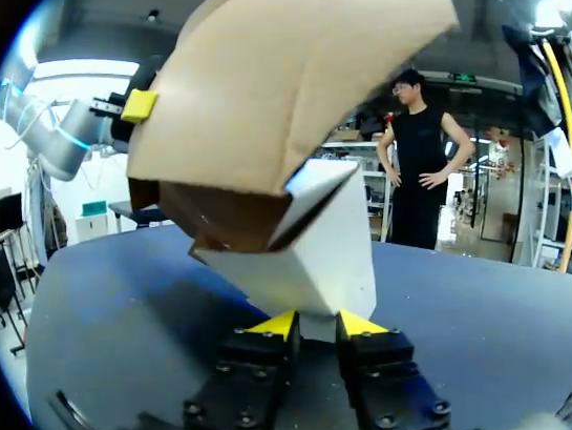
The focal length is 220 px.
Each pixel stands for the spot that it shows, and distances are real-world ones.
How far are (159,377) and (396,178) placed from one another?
5.143 ft

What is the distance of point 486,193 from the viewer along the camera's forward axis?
2999 millimetres

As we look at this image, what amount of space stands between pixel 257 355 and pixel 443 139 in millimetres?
1501

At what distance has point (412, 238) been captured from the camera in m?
1.314

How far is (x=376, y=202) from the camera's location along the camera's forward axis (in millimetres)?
2344

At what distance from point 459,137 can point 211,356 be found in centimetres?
146.7

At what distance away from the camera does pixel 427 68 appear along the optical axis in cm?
196.0

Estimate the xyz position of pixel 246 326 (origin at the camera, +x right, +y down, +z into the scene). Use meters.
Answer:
(-0.043, 0.110, 0.198)

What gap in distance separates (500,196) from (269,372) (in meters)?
5.087

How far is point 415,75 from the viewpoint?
1053 millimetres

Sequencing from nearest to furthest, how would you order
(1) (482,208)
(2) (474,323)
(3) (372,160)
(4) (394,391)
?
(4) (394,391) → (2) (474,323) → (3) (372,160) → (1) (482,208)

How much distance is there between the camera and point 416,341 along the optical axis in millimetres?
157

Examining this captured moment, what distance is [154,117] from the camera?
0.412 ft

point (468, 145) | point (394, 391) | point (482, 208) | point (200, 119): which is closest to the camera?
point (394, 391)

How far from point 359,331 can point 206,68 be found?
163 millimetres

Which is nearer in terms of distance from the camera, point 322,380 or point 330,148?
point 322,380

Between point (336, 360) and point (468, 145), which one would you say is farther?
point (468, 145)

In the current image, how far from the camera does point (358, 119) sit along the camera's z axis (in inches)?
96.21

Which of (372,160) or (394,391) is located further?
(372,160)

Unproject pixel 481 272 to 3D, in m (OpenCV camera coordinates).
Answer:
(0.367, 0.108, 0.285)

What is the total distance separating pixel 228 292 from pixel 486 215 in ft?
16.502

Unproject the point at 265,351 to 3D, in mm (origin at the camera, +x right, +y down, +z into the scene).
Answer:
(-10, 54, 75)

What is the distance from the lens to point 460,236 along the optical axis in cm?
316.5
